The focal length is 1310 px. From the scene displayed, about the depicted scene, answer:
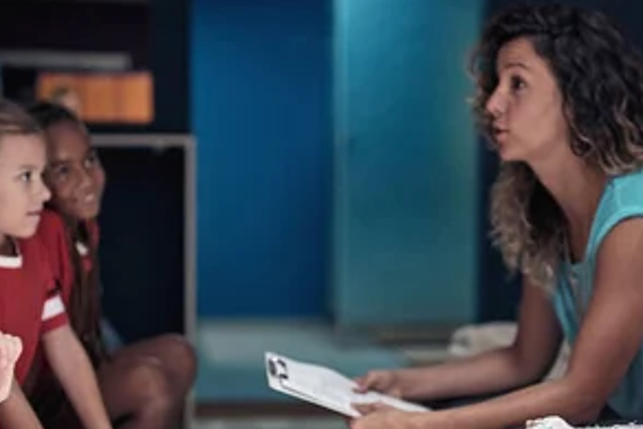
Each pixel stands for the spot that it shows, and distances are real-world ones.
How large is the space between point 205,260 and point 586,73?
5333 millimetres

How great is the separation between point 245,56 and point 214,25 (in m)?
0.23

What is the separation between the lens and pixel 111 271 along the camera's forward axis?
4.76m

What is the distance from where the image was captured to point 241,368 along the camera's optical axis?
222 inches

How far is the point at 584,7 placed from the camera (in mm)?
2099

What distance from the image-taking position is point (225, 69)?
7.18 meters

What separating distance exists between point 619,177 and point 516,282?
1.47 meters

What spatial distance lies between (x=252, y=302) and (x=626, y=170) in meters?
5.39

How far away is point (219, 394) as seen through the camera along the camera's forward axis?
490cm

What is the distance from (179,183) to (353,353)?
5.63 feet

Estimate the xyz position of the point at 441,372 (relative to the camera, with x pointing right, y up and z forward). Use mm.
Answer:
(211, -279, 2293)

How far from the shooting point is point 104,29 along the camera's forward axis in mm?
12217

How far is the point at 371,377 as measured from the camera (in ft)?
7.35

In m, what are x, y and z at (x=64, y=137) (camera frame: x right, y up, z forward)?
(-0.51, 0.15, 2.61)

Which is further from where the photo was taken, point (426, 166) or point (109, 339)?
point (426, 166)

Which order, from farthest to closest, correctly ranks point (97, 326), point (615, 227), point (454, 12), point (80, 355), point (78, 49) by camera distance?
1. point (78, 49)
2. point (454, 12)
3. point (97, 326)
4. point (80, 355)
5. point (615, 227)

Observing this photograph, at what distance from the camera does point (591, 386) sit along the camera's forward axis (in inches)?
73.6

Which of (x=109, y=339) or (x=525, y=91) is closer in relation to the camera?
(x=525, y=91)

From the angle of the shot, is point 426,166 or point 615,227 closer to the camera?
point 615,227

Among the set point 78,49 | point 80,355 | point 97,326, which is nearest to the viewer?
point 80,355

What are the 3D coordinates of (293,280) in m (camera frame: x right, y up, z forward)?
(-0.15, -0.37, 7.28)

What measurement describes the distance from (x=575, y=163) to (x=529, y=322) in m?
0.34

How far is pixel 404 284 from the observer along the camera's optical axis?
21.5 feet
